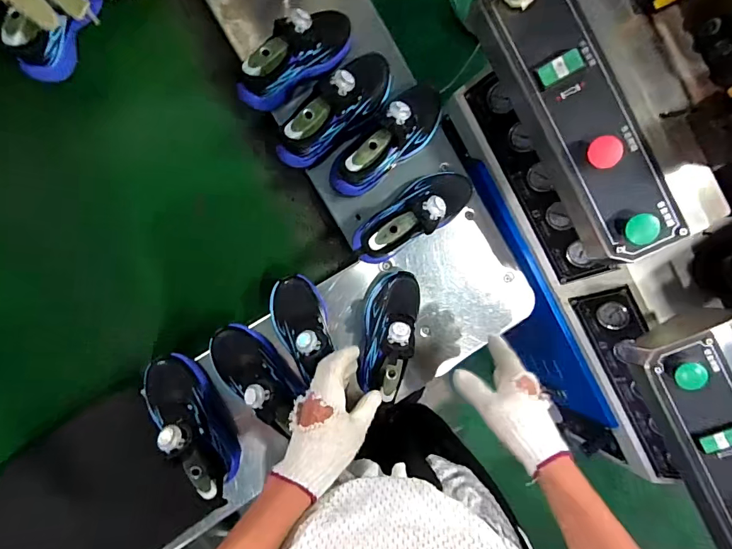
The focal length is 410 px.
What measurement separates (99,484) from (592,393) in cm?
92.2

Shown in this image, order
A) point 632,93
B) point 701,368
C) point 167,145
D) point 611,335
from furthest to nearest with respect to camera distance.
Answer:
point 611,335 > point 167,145 > point 701,368 > point 632,93

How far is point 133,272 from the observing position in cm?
67.4

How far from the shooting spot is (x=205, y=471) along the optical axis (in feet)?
1.793

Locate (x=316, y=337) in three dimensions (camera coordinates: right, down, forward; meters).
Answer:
(-0.068, 0.086, 0.560)

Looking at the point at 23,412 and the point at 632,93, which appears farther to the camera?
the point at 23,412

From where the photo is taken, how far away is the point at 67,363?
79.0 centimetres

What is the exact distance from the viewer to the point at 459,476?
50.4cm

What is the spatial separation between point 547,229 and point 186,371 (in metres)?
0.674

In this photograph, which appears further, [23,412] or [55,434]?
[23,412]

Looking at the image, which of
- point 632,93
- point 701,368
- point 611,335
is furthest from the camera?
point 611,335

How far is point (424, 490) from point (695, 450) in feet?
1.496

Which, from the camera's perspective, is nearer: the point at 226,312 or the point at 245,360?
the point at 245,360

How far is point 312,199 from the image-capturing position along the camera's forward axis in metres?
0.683

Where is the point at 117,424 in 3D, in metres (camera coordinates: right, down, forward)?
(-0.390, 0.235, 0.643)

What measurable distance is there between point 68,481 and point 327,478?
469mm

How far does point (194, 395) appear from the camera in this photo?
1.922ft

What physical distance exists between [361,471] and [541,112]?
1.690 feet

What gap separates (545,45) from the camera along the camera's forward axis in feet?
2.153

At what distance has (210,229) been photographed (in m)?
0.705

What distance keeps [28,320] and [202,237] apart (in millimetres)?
386

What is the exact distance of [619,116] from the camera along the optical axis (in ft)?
1.723

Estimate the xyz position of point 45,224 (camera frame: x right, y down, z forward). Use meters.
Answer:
(-0.618, -0.097, 0.790)
